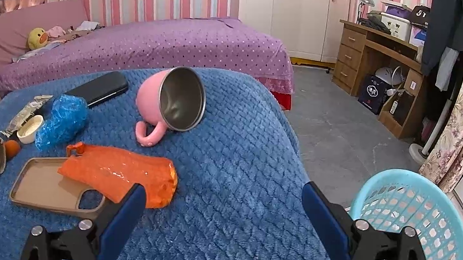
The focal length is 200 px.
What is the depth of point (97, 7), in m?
2.123
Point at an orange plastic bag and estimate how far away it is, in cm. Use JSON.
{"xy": [110, 170], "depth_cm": 16.8}
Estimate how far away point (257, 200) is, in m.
0.166
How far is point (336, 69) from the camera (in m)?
1.914
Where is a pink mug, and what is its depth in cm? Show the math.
Position in the image: (171, 99)
Edge pixels: (141, 115), (204, 87)
Apparent size = √((204 - 141)² + (115 - 87)²) = 69 px
Physical size ≈ 9.1 cm
Depth = focal length · physical size / apparent size = 200 · 9.1 / 69 = 26.4 cm
